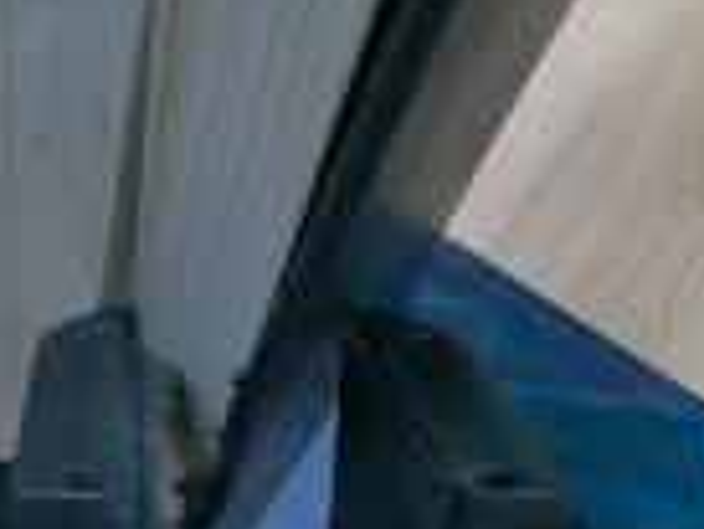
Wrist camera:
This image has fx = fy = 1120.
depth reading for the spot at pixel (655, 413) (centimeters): 28.7
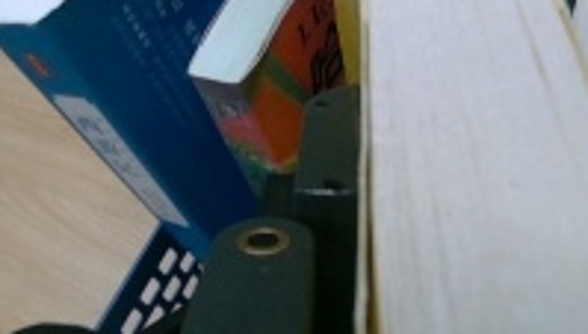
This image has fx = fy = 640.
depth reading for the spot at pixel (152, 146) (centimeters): 24.4
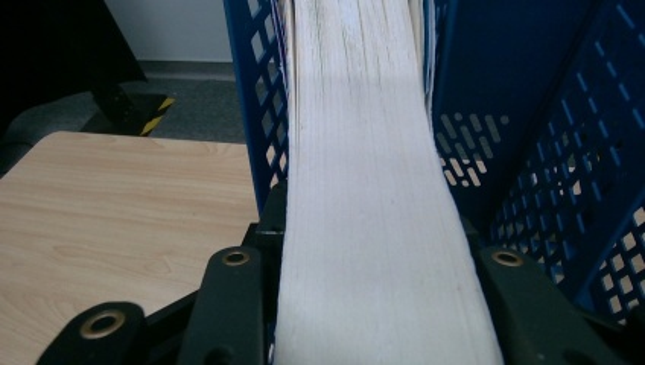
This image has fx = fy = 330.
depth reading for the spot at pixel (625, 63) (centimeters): 14.7
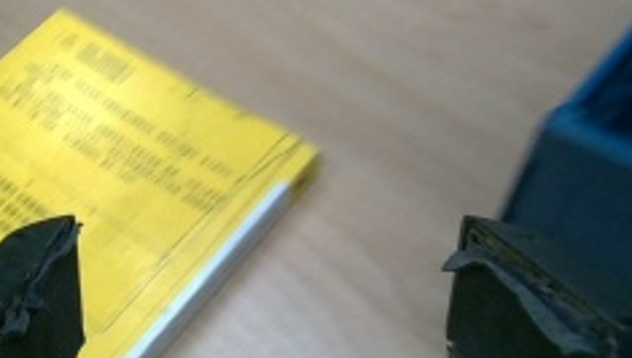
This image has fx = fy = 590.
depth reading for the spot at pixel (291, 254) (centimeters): 21.8
